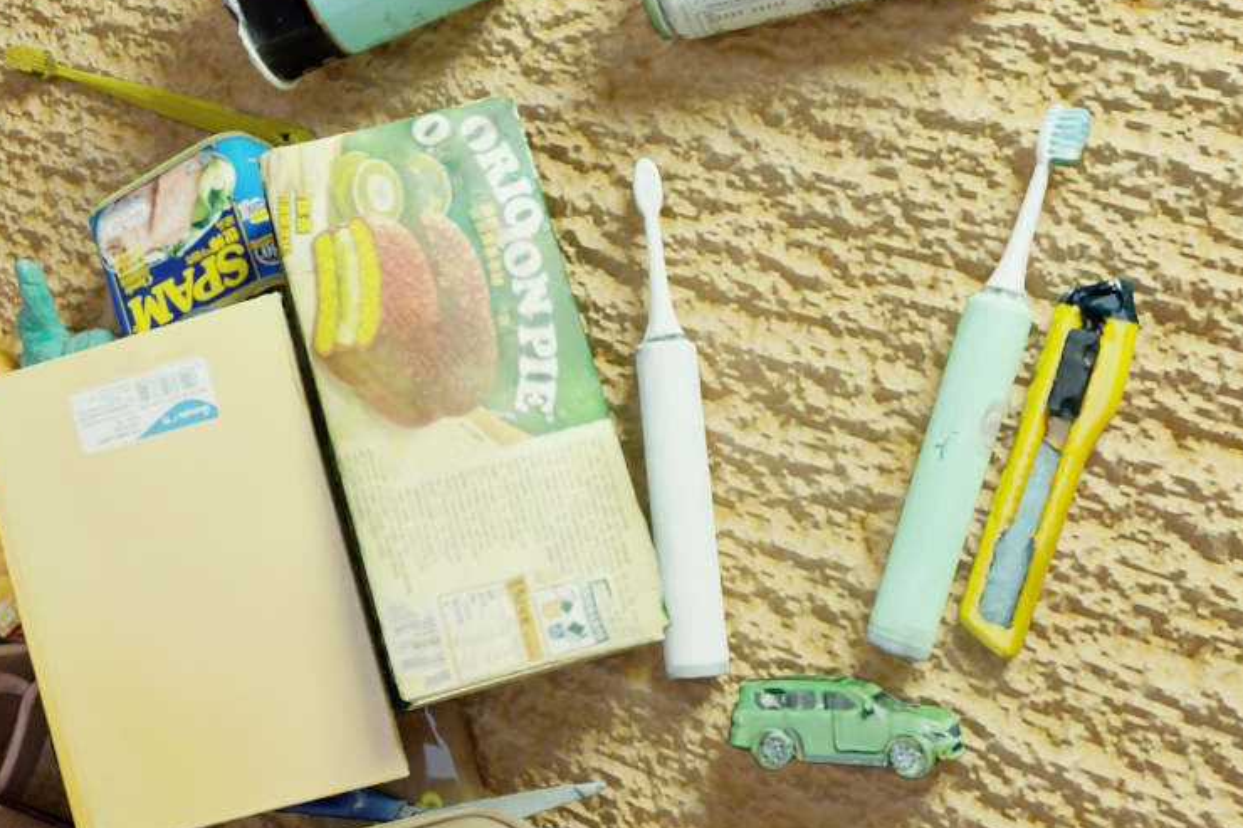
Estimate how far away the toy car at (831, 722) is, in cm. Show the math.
Opposite edges: (729, 717), (962, 734)
Physical size: about 9.2 cm
Apparent size = sqrt((962 - 729)^2 + (734 - 717)^2) = 234 px
Focal length: about 1540 px
Distance from the camera = focal length * physical size / apparent size = 1540 * 9.2 / 234 = 60.5 cm
